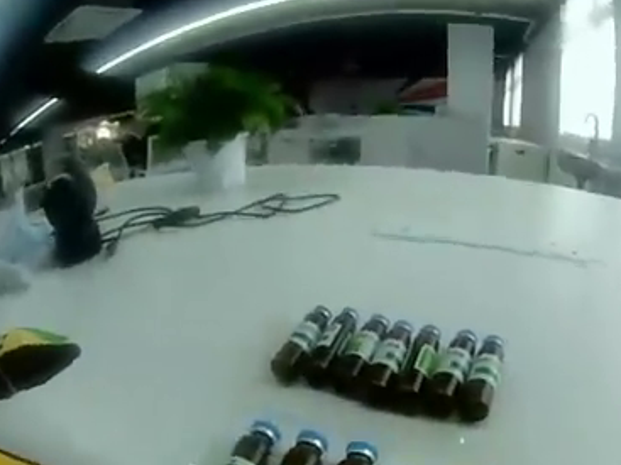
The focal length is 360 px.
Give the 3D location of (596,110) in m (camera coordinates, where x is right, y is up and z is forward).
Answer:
(2.060, 1.066, 1.964)

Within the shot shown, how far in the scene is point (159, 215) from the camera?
2.163ft

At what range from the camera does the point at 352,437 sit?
0.16m

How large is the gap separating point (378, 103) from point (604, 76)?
323.9cm

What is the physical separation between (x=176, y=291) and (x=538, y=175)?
268.9 centimetres

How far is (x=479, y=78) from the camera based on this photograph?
4.17m

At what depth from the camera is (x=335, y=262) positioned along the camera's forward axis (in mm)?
378

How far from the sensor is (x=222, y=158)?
2.734 ft

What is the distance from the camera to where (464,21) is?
3917 millimetres

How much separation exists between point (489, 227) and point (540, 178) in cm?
233.2

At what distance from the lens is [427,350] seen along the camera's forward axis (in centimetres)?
19.8

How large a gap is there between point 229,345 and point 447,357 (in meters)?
0.15

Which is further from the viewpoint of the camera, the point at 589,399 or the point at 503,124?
the point at 503,124

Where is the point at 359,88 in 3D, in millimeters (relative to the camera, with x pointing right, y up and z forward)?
(617, 2050, 4736)

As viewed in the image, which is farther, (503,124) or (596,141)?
(503,124)

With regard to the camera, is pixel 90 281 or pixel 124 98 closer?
pixel 90 281

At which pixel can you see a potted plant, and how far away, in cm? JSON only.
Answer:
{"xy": [212, 98], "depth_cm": 74.8}

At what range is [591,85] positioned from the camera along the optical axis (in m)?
2.02
